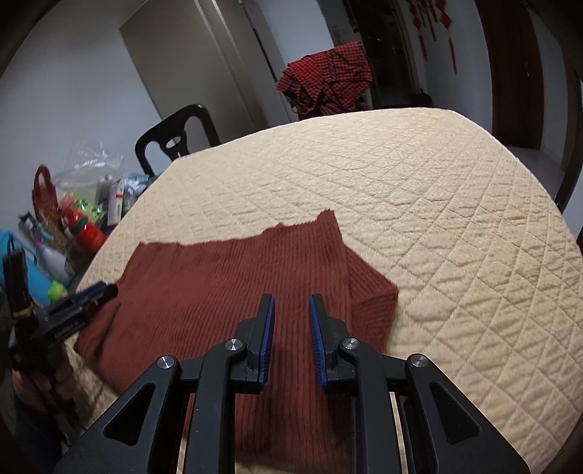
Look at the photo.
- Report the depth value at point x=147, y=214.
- 44.8 centimeters
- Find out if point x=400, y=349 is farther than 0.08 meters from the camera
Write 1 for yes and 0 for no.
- 1
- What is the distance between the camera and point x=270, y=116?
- 106.3 centimeters
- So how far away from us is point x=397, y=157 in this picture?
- 27.2 centimeters
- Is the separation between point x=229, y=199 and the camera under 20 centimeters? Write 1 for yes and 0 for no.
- 0
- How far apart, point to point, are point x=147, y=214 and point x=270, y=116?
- 90.1 centimeters
